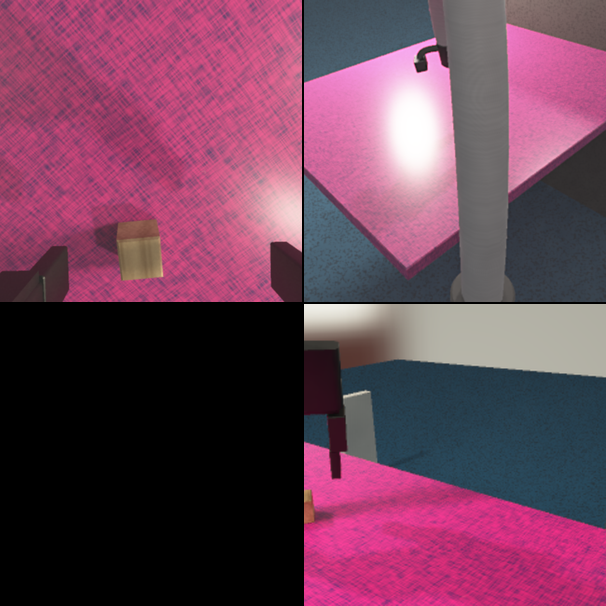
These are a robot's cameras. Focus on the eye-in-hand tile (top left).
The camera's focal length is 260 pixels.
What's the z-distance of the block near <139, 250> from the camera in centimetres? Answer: About 16.9cm from the camera.
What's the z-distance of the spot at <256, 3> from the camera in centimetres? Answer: About 16.8cm from the camera.
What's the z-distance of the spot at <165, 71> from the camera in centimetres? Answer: About 17.3cm from the camera.
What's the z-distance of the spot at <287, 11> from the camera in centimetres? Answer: About 17.1cm from the camera.
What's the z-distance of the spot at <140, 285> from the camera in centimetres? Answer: About 20.5cm from the camera.
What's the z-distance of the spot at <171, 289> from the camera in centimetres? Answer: About 20.8cm from the camera.
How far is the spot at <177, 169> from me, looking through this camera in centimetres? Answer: 18.7cm or so.
